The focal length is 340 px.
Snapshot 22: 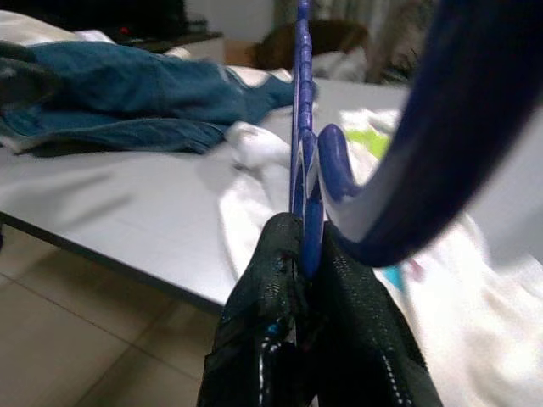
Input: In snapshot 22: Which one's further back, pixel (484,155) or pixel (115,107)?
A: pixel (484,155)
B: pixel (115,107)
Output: B
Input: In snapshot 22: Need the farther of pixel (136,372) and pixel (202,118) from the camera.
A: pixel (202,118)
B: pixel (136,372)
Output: B
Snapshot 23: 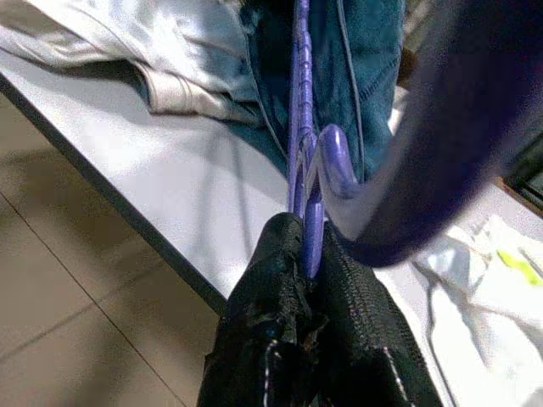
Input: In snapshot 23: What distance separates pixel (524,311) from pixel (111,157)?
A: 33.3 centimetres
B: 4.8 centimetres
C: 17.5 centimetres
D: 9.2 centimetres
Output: A
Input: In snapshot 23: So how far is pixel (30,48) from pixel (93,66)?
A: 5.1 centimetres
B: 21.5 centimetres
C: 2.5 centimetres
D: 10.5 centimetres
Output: A
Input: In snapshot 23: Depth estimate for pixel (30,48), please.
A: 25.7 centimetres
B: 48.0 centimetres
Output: A
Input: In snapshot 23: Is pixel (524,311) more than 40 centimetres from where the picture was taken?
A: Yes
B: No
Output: B
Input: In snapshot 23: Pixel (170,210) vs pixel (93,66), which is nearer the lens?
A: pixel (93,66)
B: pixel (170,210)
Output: B
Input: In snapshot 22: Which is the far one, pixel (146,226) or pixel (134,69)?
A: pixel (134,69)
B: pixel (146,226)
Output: A
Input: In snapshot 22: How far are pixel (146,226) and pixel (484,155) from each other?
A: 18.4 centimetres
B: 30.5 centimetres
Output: B
